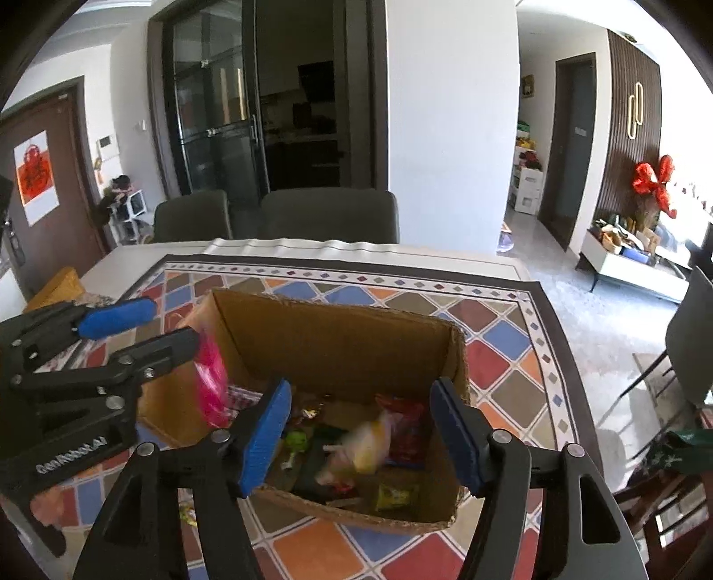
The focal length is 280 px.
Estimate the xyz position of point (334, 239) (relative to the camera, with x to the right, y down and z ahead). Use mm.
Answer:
(-62, -160, 637)

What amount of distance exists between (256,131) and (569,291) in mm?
2381

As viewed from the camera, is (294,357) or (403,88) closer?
(294,357)

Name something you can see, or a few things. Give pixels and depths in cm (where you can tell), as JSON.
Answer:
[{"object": "open cardboard box", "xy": [339, 330], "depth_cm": 23.1}, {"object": "pink packet", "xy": [212, 379]}, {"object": "tiled-pattern cloth", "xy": [499, 339], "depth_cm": 38.1}, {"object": "small wrapped sweet", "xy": [187, 513], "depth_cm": 17.5}, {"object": "blurred pale yellow packet", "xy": [366, 446], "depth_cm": 22.7}]

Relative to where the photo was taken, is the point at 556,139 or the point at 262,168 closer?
the point at 262,168

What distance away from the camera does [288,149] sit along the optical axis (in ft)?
9.57

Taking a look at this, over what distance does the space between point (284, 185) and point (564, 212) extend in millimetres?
3374

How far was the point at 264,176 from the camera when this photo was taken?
1406mm

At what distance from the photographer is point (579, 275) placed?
1830 mm

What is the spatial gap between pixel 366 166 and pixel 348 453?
141.5 centimetres

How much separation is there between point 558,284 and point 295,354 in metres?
2.18

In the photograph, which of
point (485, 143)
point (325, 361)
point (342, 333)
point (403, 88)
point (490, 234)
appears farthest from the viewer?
point (490, 234)

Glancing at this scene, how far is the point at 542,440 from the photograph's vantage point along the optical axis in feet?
0.82

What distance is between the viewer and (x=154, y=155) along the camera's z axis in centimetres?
127.9

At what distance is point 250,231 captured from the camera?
1697mm

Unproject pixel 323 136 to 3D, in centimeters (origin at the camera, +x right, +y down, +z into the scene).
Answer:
(-43.9, -199.4, 275.5)

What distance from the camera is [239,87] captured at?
1081mm

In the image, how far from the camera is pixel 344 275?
0.53m
